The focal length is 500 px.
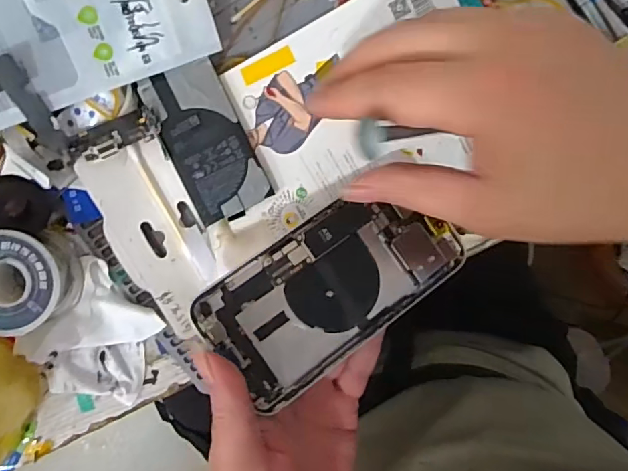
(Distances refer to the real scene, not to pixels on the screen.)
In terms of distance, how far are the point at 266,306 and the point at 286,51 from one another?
142mm

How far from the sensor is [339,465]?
27.9cm

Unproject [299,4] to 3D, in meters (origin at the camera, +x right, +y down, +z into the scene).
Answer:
(-0.009, -0.132, 0.287)

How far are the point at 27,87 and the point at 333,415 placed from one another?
0.23 metres

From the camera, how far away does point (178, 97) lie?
27.1 cm

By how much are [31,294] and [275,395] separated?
13.5 cm

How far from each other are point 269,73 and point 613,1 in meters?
0.20

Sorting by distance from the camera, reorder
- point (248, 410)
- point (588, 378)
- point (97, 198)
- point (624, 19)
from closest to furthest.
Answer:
1. point (248, 410)
2. point (97, 198)
3. point (624, 19)
4. point (588, 378)

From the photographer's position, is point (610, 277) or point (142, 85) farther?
point (610, 277)

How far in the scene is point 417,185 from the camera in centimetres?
21.5

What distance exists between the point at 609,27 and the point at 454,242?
0.15 meters

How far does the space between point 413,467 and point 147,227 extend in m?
0.24

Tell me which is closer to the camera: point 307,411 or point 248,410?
point 248,410

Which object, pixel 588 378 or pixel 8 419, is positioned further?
pixel 588 378

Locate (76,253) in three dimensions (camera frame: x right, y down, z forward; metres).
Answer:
(-0.136, 0.010, 0.284)

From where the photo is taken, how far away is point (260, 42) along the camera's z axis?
28.8 centimetres

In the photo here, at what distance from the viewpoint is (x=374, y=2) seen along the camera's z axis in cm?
28.5

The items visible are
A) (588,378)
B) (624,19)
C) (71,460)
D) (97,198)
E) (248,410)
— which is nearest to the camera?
(248,410)

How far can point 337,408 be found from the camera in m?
0.28

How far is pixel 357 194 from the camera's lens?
0.23 m

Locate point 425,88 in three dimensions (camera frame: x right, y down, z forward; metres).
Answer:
(0.040, -0.053, 0.184)

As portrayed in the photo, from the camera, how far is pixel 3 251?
252 mm

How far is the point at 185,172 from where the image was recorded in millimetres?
277
